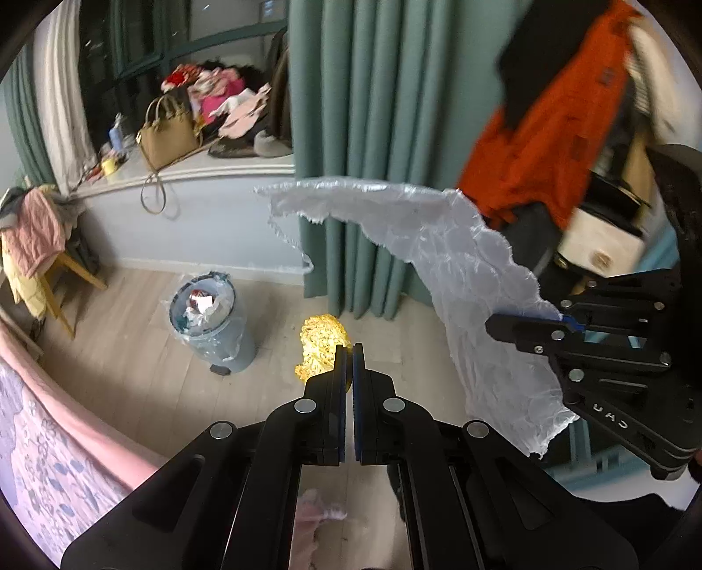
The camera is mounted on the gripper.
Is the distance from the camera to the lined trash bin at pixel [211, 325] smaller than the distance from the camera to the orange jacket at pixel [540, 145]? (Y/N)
N
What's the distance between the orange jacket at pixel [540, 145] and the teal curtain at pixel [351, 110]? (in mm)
423 mm
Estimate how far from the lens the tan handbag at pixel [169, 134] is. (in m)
0.775 m
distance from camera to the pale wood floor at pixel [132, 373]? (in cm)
89.8 cm
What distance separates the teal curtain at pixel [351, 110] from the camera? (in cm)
54.1 cm
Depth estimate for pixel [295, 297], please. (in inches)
48.0 in
